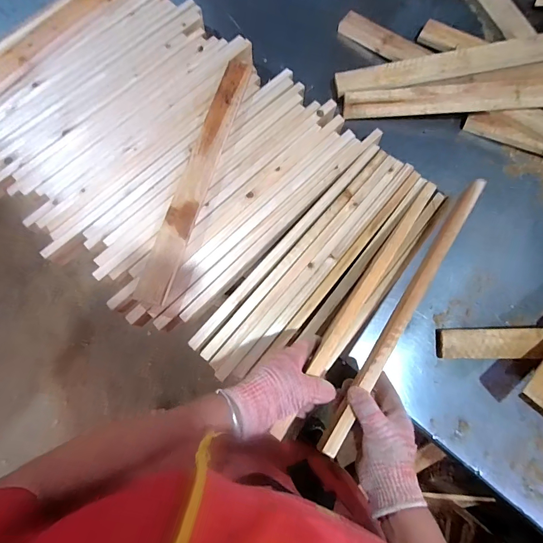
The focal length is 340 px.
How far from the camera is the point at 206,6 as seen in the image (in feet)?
2.648

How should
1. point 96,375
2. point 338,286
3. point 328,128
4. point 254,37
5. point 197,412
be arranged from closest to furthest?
point 197,412
point 338,286
point 328,128
point 254,37
point 96,375

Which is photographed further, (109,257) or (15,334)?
(15,334)

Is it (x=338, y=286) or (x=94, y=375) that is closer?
(x=338, y=286)

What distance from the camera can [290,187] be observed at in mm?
629

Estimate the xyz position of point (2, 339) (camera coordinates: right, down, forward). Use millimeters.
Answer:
(-1102, 278, 1404)

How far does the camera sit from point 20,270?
54.58 inches

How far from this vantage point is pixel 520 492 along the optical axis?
567mm

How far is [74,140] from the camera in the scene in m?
0.645

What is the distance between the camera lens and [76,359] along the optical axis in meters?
1.344

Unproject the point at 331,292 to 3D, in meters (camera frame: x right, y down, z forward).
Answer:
(0.101, 0.036, 0.581)

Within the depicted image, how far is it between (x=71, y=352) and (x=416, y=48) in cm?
149.7

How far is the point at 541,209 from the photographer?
694 millimetres

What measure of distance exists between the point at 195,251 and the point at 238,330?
0.502 ft

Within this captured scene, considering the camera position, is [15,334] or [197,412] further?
[15,334]

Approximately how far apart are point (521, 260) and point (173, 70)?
789mm

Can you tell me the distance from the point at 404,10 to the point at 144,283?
887 mm

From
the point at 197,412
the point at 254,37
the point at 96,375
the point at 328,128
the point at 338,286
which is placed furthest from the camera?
the point at 96,375

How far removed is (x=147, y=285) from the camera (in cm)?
56.5

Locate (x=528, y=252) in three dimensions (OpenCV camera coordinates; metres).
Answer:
(0.503, -0.038, 0.669)

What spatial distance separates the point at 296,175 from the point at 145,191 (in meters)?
0.278

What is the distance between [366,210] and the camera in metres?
0.624

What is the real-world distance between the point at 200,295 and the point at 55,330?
1.115 m
